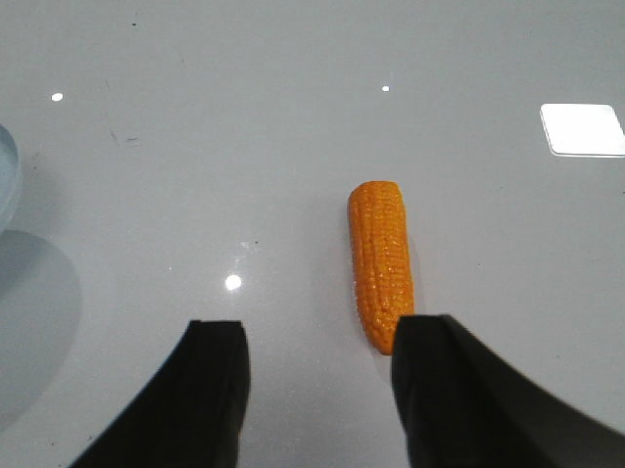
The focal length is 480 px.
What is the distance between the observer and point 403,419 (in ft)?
0.344

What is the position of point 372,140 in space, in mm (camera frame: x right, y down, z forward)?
(57, -89, 457)

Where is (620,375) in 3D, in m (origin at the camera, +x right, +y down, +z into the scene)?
(0.199, 0.091, 0.317)

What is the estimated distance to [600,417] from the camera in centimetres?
30.3

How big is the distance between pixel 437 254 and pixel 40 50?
0.518 m

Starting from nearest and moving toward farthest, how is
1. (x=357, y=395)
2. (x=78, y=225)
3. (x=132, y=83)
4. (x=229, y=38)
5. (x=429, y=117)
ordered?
(x=357, y=395) < (x=78, y=225) < (x=429, y=117) < (x=132, y=83) < (x=229, y=38)

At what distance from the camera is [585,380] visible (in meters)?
0.316

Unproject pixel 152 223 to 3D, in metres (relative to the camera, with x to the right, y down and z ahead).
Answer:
(-0.136, -0.009, 0.409)

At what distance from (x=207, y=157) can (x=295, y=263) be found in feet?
0.488

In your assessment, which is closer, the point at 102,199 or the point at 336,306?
the point at 336,306

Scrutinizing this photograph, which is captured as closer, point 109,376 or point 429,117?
point 109,376

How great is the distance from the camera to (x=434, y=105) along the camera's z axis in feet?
1.583

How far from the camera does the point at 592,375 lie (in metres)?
0.318

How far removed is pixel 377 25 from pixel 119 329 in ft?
1.453

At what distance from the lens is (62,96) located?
20.33 inches

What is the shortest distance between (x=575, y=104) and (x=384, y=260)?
0.292m

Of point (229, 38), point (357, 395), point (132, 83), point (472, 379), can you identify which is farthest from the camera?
point (229, 38)

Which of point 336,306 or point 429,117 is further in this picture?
point 429,117

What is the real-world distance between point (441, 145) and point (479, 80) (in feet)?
0.353

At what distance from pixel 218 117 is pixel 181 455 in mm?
446

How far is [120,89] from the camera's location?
520mm

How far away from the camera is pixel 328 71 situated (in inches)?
20.61

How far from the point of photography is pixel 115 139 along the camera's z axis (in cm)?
47.3
